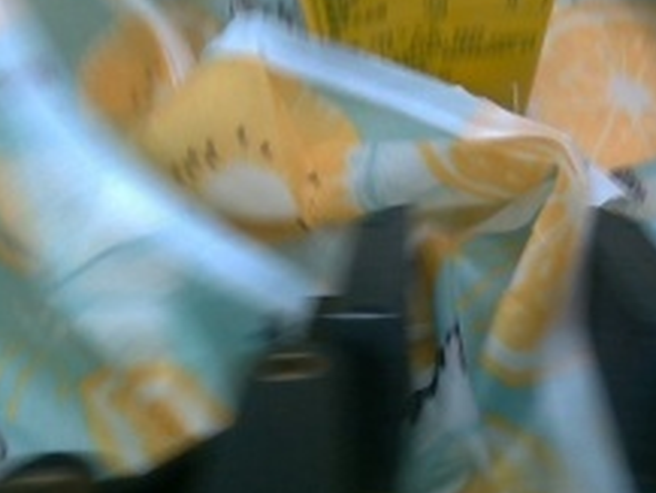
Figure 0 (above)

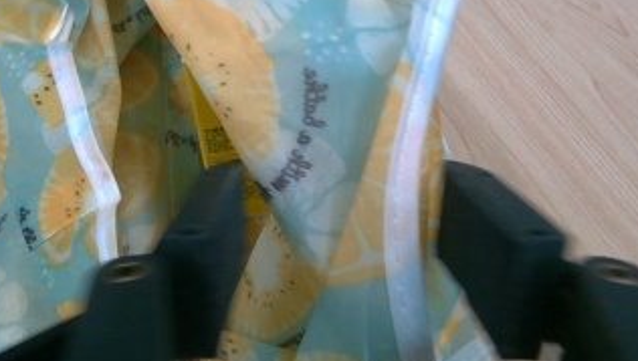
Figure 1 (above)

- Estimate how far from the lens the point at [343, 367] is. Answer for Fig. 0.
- 7.3 centimeters.
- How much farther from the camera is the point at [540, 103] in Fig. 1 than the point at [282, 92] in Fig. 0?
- 14.9 centimeters.
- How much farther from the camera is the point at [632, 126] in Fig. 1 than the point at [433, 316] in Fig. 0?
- 15.4 centimeters.
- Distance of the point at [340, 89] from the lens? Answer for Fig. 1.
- 10.3 centimeters.
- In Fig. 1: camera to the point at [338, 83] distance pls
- 10.4 centimeters.
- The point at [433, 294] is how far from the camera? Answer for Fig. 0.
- 9.3 centimeters.
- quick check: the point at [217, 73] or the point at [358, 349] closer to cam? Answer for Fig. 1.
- The point at [358, 349].
